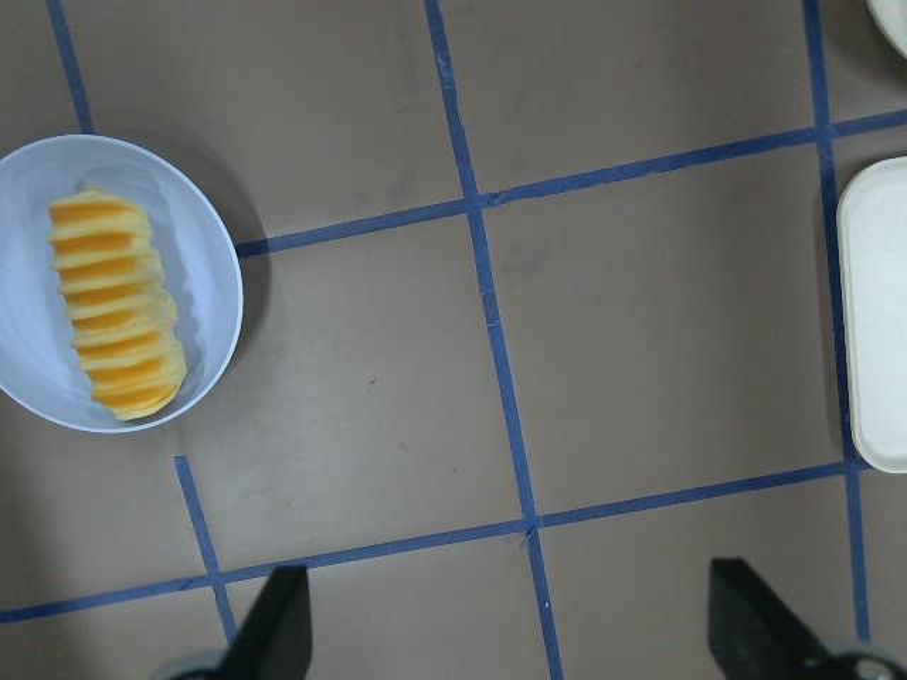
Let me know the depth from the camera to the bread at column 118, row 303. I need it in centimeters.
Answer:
Roughly 42.6 centimeters.
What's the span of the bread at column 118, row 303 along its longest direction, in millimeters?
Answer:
close to 151 millimeters
